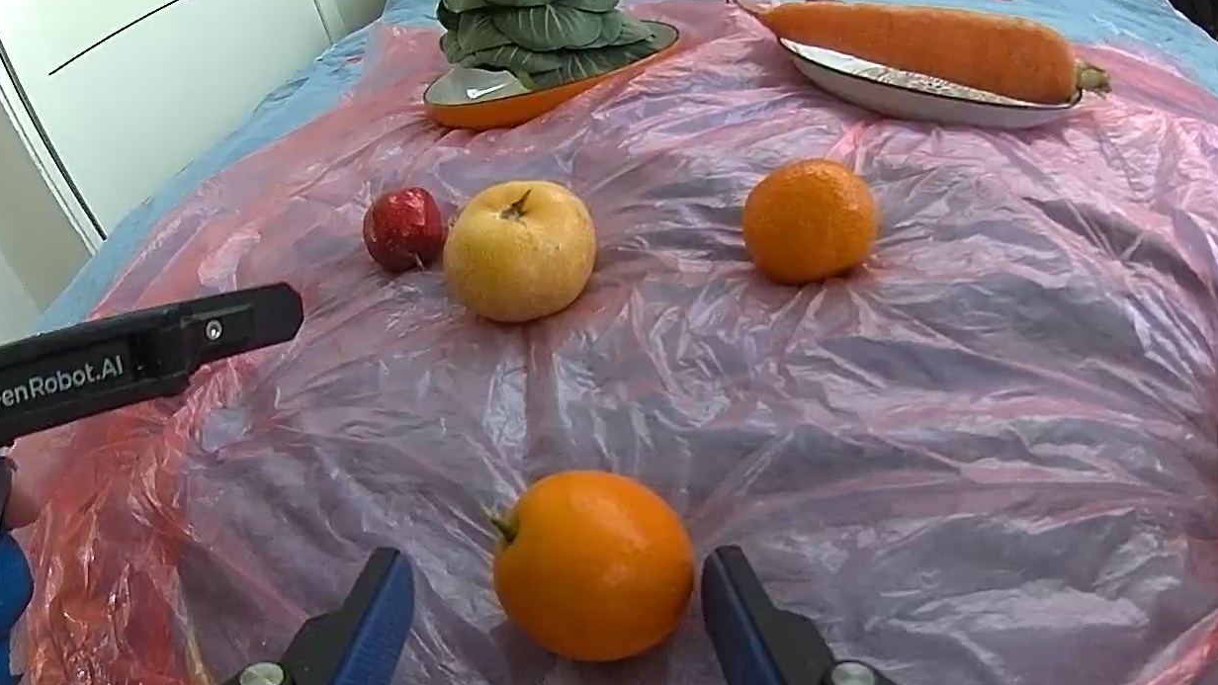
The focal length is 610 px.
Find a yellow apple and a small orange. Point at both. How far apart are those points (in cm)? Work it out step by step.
Yellow apple: at (522, 247), depth ≈ 19.0 cm
Small orange: at (593, 568), depth ≈ 11.0 cm
Difference across the image ≈ 8.2 cm
Depth difference = 19.0 - 11.0 = 8.0 cm
Distance = sqrt(difference across the image^2 + depth difference^2) = sqrt(8.2^2 + 8.0^2) = 11.5 cm
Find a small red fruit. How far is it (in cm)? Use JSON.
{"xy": [401, 229], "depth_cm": 23.8}
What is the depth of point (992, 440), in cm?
12.2
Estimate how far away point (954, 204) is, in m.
0.174
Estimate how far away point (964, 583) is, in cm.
10.4
